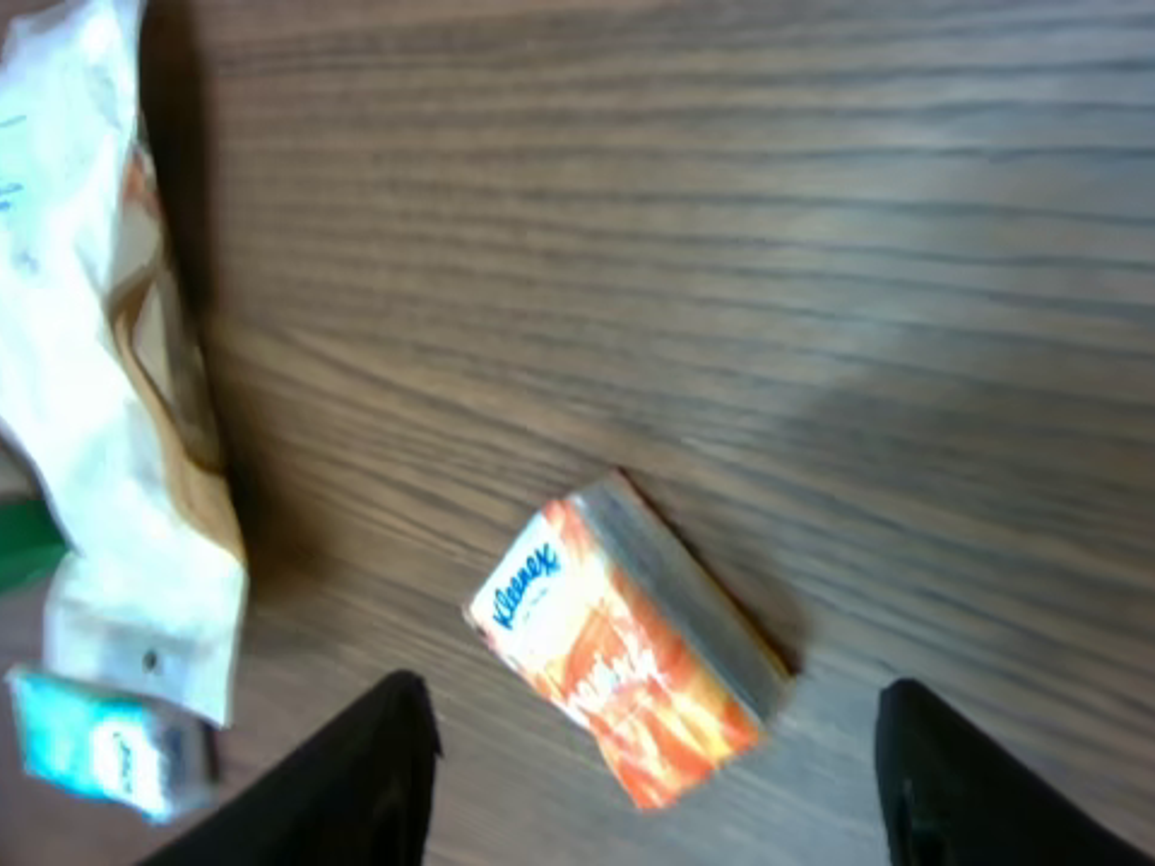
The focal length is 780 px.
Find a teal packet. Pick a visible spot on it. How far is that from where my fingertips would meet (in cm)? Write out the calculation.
Where the fingertips would meet: at (672, 715), depth ≈ 9.5 cm
Teal packet: at (116, 746), depth ≈ 28.5 cm
Ahead = object depth − fingertip depth = 28.5 − 9.5 = 19.0 cm
Right of the fingertips ≈ -20.6 cm
Down from the fingertips ≈ 8.3 cm
Distance = √(ahead² + right² + down²) = √(19.0² + (-20.6)² + 8.3²) = 29.2 cm
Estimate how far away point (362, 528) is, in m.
0.250
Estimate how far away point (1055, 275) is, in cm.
15.9
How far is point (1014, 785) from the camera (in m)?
0.066
